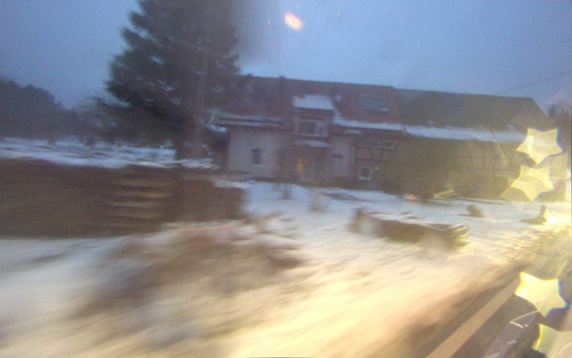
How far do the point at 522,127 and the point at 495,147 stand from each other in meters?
3.70

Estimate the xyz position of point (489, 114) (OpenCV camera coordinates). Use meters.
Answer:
(17.75, -5.01, 25.30)

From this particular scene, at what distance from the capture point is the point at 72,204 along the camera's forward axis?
6667 millimetres

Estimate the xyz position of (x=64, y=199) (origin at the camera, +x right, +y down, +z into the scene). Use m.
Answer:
(-4.86, 0.50, 6.60)

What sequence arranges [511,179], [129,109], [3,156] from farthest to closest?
[511,179], [129,109], [3,156]

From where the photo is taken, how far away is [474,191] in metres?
22.4

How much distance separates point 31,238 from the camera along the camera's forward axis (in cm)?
621

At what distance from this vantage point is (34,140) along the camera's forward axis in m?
8.70

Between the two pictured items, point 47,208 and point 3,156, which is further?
point 47,208

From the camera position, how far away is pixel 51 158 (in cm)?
631

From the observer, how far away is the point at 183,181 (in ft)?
27.6

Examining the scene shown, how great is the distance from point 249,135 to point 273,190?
9.33m

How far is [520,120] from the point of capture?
24.9m

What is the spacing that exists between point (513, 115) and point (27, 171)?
1256 inches

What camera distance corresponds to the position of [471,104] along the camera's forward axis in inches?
1026

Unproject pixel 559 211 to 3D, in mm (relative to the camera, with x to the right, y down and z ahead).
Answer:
(12418, 1522, 13227)

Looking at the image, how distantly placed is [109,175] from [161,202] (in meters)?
1.29

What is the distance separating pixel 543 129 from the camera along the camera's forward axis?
24130 millimetres

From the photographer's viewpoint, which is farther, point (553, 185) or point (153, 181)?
point (553, 185)

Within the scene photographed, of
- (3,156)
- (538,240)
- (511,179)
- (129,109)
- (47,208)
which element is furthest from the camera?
(511,179)

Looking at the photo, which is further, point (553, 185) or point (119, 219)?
point (553, 185)

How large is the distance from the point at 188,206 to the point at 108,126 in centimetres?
1846

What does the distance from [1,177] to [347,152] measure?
20.4 metres
